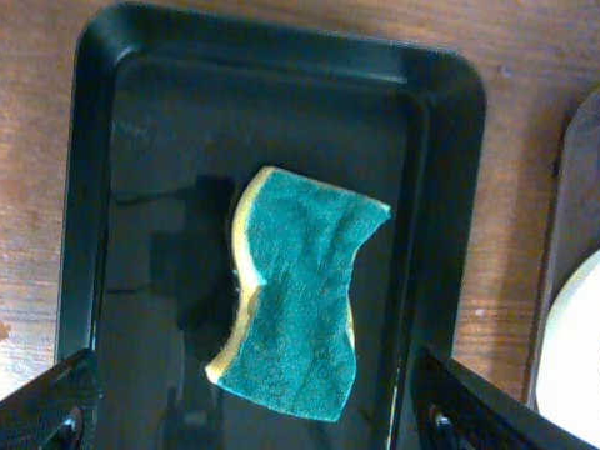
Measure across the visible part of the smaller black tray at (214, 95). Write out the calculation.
Actual size ~ 18.8 cm
Opposite edges: (66, 222), (465, 250)
Apparent size = sqrt((465 - 66)**2 + (250 - 222)**2) = 400 px
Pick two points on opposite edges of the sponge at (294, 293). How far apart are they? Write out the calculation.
Actual size ~ 11.2 cm
Opposite edges: (269, 407), (319, 182)
Apparent size = sqrt((319 - 269)**2 + (407 - 182)**2) = 230 px
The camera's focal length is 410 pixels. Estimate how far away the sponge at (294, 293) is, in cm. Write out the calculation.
Depth = focal length * actual size / apparent size = 410 * 11.2 / 230 = 20.0 cm
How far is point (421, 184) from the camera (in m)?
0.231
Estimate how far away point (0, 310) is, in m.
0.215
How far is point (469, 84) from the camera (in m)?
0.193
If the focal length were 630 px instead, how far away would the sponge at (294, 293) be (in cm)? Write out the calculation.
Depth = focal length * actual size / apparent size = 630 * 11.2 / 230 = 30.7 cm
